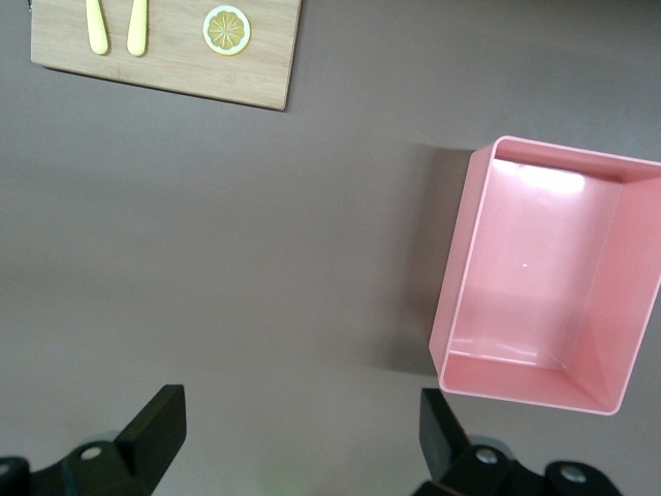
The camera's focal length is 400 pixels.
How much distance separates the camera from the bin located at [453, 300] (cm)? Just the number.
51.3
What's the range from the camera to the point at [343, 176] (cm)? Just the number.
55.8
Could you tell me how far apart the bin located at [453, 300] and the point at [387, 459] really are (cm)? Just the number.
31.1
need distance the point at [611, 123] to the point at [343, 176]
Answer in cm. Just the number.
37.9
At what distance from the camera does the point at [387, 459] appear (cm)? Just the number.
64.3
Work out how far the point at [611, 123] is from the camera's viewpoint. Answer in cm. Just the number.
54.7
How far is the point at [76, 185] located from the point at [583, 242] (cm)? Just the number.
72.9
